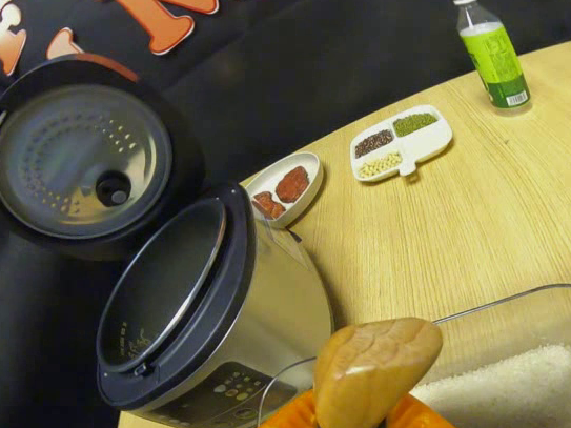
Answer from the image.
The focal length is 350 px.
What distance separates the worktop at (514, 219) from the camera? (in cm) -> about 27.0 cm
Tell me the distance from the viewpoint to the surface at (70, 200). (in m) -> about 0.321 m
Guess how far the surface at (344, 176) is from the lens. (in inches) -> about 20.9 in
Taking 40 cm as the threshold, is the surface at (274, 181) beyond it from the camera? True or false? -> true
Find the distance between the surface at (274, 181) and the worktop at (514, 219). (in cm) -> about 46.8 cm
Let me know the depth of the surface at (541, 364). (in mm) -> about 155 mm
